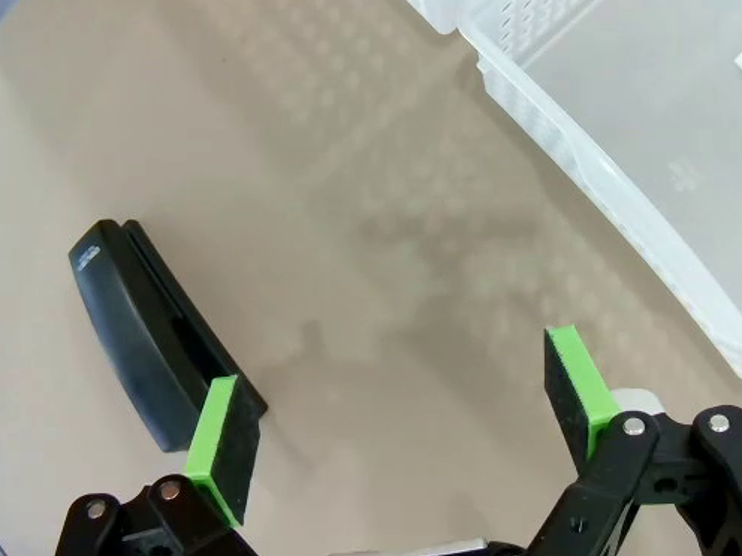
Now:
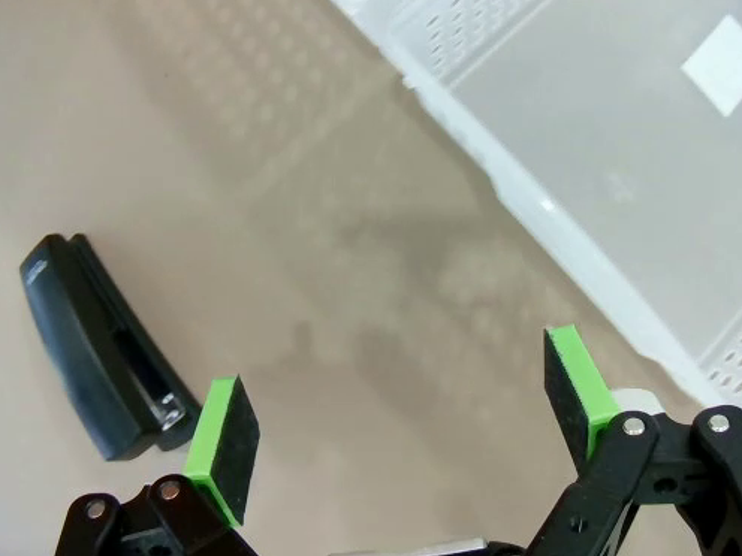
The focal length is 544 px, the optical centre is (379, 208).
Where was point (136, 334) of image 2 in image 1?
[191, 322]
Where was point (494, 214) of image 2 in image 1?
[558, 202]
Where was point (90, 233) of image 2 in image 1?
[143, 219]
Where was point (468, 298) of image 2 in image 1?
[533, 285]
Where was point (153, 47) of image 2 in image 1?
[208, 32]
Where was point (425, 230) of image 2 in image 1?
[490, 218]
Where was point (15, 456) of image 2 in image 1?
[55, 449]
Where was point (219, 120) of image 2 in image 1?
[279, 106]
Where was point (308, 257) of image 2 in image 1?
[372, 244]
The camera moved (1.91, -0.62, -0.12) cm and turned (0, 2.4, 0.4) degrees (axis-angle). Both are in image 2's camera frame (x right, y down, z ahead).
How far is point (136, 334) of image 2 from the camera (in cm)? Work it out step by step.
Match in image 1: (191, 322)
Lens distortion: too large to triangulate
Depth ≈ 24.6 cm
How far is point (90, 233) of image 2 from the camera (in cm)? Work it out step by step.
Match in image 1: (143, 219)
Lens distortion: too large to triangulate
Depth ≈ 26.3 cm
